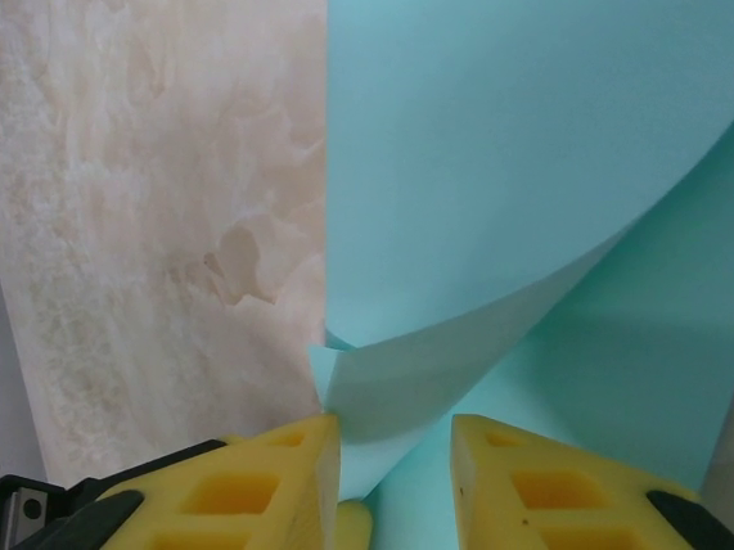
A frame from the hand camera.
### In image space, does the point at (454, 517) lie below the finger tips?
Yes.

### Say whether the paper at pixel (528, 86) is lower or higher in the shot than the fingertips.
The paper at pixel (528, 86) is higher in the shot.

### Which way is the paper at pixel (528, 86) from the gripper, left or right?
From what I can see, right.

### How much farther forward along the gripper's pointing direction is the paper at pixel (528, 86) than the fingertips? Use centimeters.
The paper at pixel (528, 86) is 2.5 centimeters ahead.

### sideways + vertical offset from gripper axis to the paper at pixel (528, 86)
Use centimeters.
It's 2.4 centimeters to the right and 5.9 centimeters up in the gripper's frame.

